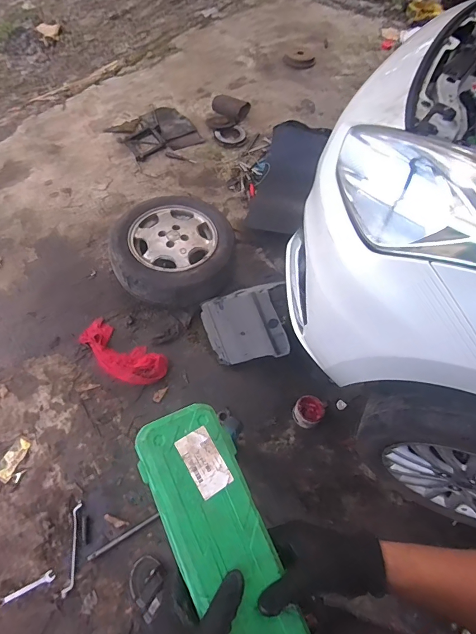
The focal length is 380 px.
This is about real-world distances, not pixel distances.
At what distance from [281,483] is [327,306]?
750 millimetres

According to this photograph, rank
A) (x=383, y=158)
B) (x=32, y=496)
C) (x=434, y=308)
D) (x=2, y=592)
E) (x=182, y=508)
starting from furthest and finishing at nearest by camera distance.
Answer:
1. (x=32, y=496)
2. (x=2, y=592)
3. (x=383, y=158)
4. (x=434, y=308)
5. (x=182, y=508)

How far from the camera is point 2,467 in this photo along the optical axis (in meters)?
1.26

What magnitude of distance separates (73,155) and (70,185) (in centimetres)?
23.6

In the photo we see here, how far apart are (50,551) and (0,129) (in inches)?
87.19

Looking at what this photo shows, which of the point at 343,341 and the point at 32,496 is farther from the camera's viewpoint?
the point at 32,496

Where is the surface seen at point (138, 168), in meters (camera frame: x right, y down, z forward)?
(-0.539, -0.807, 2.049)

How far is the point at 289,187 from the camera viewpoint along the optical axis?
6.324ft

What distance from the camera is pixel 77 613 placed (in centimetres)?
108.5

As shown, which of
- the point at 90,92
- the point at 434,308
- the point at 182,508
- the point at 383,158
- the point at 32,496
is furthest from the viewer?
the point at 90,92

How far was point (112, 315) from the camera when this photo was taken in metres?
1.61

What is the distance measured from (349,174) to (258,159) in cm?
136.8

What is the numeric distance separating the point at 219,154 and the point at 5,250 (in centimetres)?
122.6

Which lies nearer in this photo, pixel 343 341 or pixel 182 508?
pixel 182 508

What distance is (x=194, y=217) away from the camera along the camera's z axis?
1.69 meters

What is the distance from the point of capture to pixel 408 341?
0.72 m

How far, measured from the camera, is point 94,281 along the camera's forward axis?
168.3 centimetres

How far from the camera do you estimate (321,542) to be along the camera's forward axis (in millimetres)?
424

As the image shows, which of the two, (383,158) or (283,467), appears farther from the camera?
(283,467)

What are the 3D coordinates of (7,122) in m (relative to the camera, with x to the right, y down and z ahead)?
(-1.355, -1.145, 2.215)

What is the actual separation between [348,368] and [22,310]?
4.494ft

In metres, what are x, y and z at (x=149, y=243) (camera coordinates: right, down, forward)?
(-0.378, -0.316, 1.610)

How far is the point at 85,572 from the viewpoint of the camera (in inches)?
44.52
